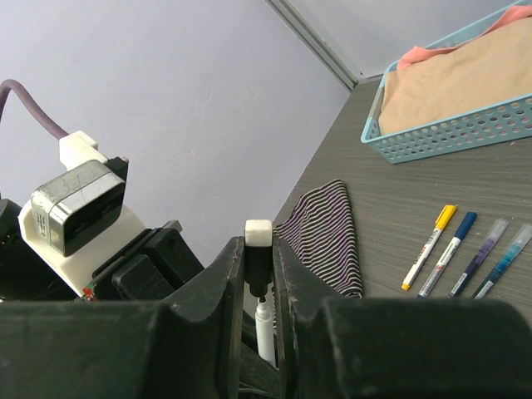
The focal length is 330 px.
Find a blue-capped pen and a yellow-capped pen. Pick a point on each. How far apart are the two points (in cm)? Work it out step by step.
Blue-capped pen: at (521, 238), depth ≈ 37.7 cm
Yellow-capped pen: at (445, 215), depth ≈ 46.4 cm
Gap in the image plane ≈ 4.7 cm
Depth gap = 46.4 - 37.7 = 8.7 cm
Total distance = √(gap in the image plane² + depth gap²) = √(4.7² + 8.7²) = 9.9 cm
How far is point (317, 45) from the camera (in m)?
0.870
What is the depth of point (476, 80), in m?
0.471
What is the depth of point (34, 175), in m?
0.649
